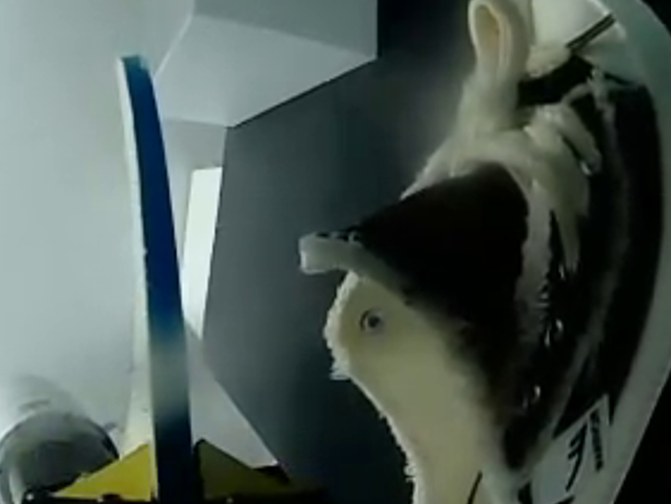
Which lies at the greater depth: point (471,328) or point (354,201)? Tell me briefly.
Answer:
Point (354,201) sits farther back.
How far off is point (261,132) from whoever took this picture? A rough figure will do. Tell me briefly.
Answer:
Roughly 575 mm from the viewpoint.
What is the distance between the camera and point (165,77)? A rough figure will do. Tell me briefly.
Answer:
About 439 mm from the camera.
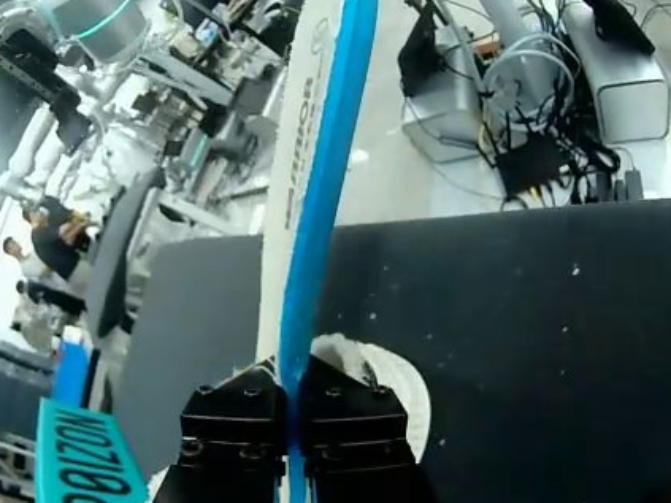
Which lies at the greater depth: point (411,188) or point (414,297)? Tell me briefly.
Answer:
Point (411,188) sits farther back.
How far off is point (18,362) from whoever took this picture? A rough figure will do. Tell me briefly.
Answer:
Roughly 1131 mm from the viewpoint.
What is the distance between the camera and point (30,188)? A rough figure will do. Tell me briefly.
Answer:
About 933 mm from the camera.
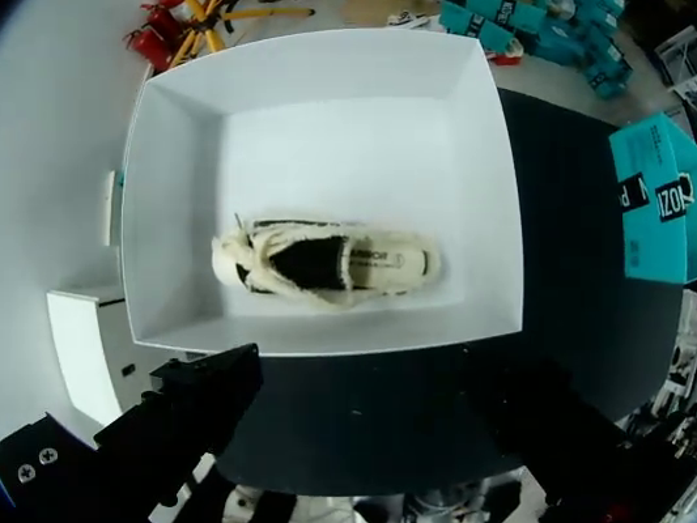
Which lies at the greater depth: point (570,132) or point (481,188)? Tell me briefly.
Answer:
Point (570,132) sits farther back.
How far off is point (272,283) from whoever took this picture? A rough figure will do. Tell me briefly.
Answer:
Roughly 268 mm from the viewpoint.
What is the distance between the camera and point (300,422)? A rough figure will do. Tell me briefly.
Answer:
About 357 mm from the camera.
